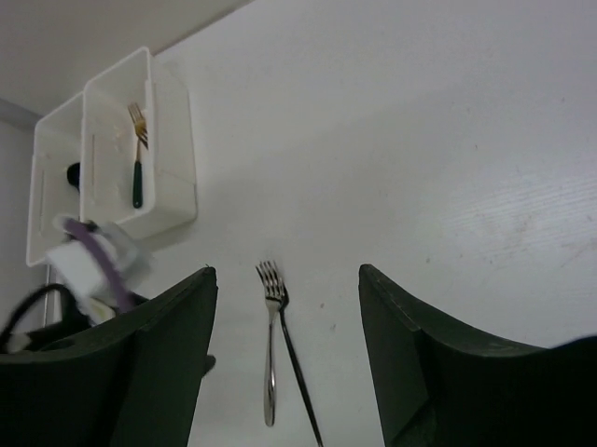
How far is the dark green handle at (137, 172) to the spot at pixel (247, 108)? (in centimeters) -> It comes to 22.0 centimeters.
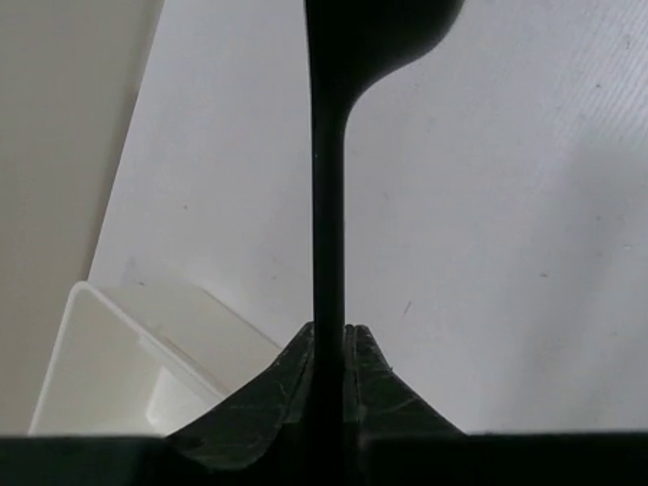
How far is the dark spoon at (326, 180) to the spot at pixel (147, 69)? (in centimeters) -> It comes to 38.5 centimeters.
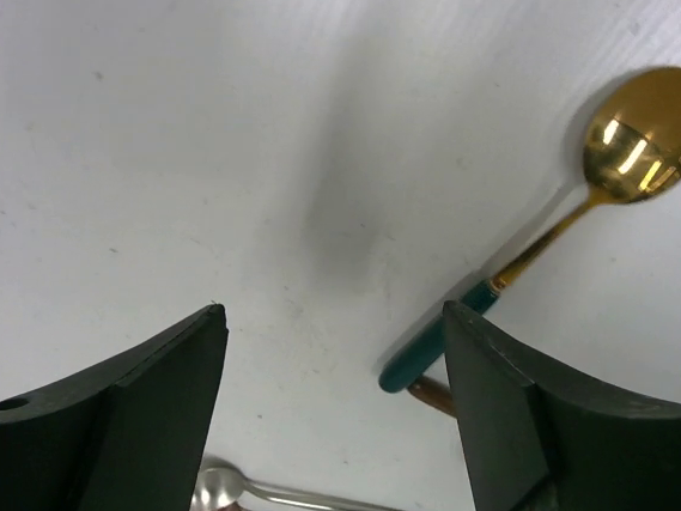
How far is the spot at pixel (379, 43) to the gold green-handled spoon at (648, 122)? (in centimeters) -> It comes to 9.5 centimeters.
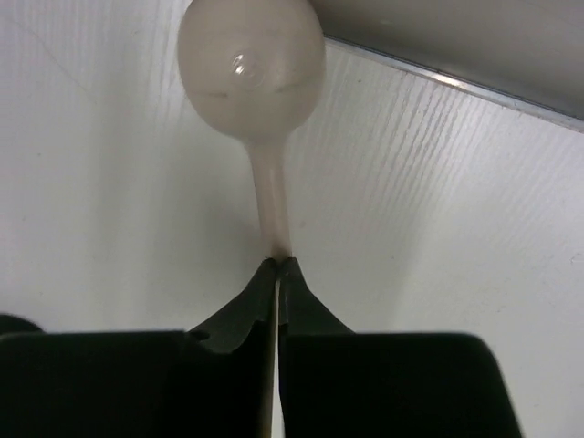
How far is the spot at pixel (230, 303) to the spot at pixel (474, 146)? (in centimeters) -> It comes to 10.6 centimeters.
